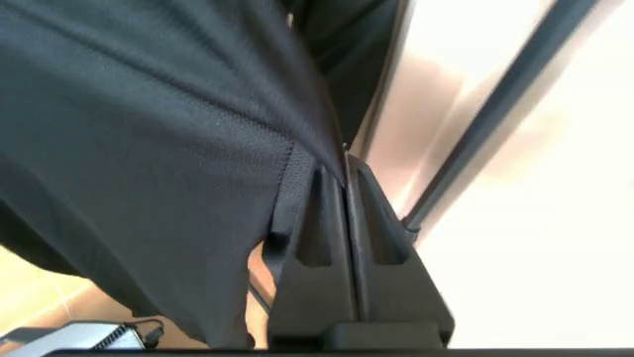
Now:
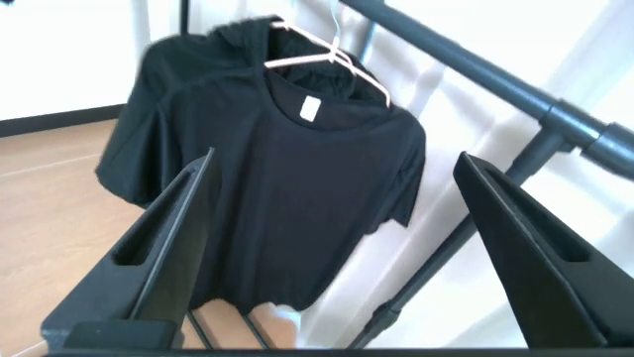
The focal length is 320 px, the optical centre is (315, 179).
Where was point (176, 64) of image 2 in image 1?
out of view
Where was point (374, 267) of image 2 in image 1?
[400, 185]
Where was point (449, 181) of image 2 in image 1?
[483, 61]
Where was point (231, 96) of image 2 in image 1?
out of view
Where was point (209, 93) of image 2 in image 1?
out of view
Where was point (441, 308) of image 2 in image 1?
[479, 224]
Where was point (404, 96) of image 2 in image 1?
out of view
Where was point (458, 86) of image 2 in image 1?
out of view
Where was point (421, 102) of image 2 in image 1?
out of view
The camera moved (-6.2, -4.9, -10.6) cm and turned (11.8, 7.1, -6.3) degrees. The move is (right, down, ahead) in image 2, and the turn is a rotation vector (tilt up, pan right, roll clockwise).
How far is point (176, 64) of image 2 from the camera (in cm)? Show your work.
Same point in image 1: out of view, so can't triangulate
Estimated depth ≈ 48.1 cm
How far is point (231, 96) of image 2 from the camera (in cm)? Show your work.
Same point in image 1: out of view, so can't triangulate
Estimated depth ≈ 50.6 cm
